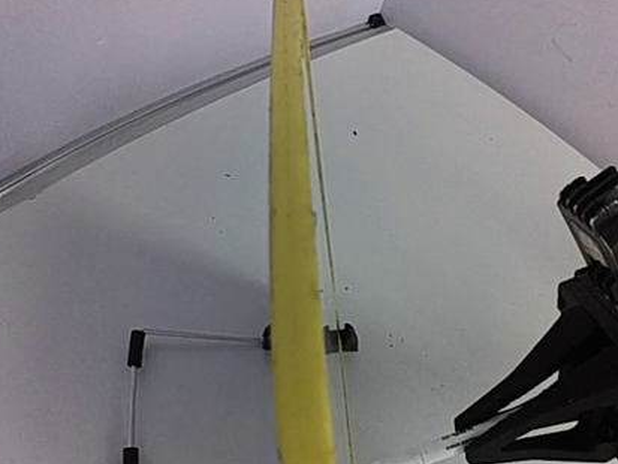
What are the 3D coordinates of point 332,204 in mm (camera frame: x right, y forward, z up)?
(24, 506, 27)

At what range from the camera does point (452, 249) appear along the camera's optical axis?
19.72 inches

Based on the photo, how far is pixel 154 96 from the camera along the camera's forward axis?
575 mm

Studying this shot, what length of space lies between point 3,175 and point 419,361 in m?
0.443

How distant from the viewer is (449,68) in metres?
0.762

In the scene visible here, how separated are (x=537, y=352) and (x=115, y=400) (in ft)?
0.926

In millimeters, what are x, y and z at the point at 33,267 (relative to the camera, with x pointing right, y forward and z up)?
(-234, 390, -26)

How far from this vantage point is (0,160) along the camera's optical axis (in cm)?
44.6

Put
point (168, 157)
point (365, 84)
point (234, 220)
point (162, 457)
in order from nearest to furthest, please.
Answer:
point (162, 457), point (234, 220), point (168, 157), point (365, 84)

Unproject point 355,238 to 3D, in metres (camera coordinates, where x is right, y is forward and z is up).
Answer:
(0.044, 0.483, -0.006)

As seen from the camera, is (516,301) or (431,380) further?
(516,301)

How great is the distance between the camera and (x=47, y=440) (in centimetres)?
30.4

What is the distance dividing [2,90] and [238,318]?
304mm

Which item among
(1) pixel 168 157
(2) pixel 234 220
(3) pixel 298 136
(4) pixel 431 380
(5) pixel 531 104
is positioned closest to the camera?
(3) pixel 298 136

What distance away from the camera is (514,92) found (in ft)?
2.520

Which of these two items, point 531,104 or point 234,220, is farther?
point 531,104

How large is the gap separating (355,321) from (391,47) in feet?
1.662

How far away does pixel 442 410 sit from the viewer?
38.2cm

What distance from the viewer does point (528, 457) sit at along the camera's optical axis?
20.5 centimetres

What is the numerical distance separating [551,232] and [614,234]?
1.470ft

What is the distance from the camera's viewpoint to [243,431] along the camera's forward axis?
0.342 metres

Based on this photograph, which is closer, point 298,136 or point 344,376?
point 298,136

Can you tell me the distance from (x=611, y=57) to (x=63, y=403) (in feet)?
2.587
